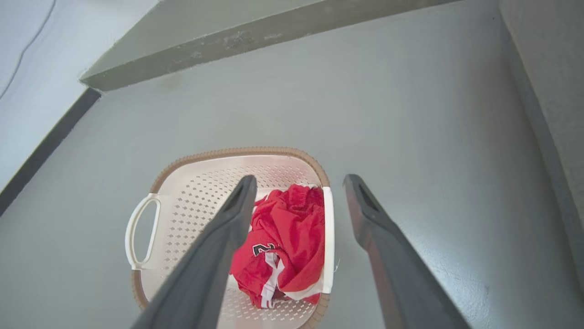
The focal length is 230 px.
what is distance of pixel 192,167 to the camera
36.9 cm
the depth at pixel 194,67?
66.8 cm
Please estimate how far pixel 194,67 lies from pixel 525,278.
84.0 cm
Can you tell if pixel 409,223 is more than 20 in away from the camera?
no
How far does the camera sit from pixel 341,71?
50.1 cm
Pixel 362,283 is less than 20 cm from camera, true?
no
